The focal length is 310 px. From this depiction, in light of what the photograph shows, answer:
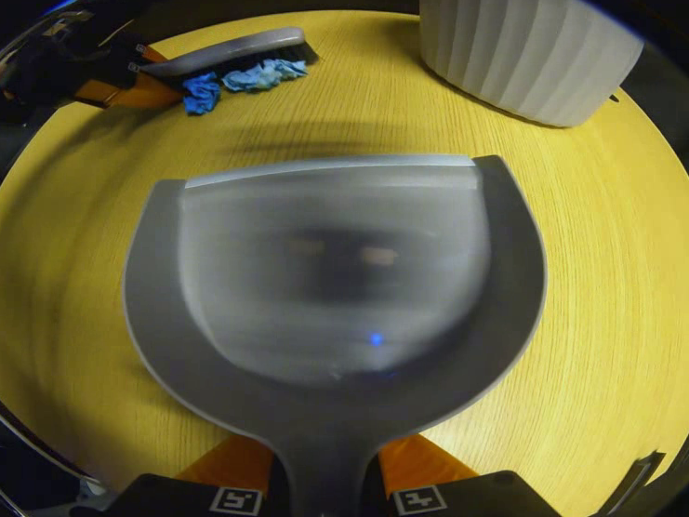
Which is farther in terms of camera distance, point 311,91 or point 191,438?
point 311,91

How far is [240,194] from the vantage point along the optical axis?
166 millimetres

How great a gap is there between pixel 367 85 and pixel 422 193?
13.1cm

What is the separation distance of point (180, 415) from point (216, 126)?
0.229 metres

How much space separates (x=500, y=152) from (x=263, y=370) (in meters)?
0.219

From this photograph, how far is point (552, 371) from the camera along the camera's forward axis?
12.5cm

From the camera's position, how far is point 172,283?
147 mm

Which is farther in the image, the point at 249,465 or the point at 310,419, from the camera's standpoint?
the point at 310,419

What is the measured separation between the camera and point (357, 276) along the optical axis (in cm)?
15.3

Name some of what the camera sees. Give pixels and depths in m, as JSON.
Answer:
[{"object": "blue paper", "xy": [245, 81], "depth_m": 0.194}, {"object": "empty pan", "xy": [327, 279], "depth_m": 0.153}]

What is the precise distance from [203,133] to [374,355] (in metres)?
0.217

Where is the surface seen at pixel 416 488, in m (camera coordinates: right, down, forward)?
(0.025, 0.081, 0.064)

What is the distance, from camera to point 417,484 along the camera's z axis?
6.9 cm

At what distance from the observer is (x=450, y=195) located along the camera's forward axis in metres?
0.164

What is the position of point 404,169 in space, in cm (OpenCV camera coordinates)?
(3.5, -5.8, 16.3)

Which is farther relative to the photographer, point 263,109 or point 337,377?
point 263,109

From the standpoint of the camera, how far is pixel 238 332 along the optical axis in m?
0.144

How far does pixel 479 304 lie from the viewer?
0.141 m
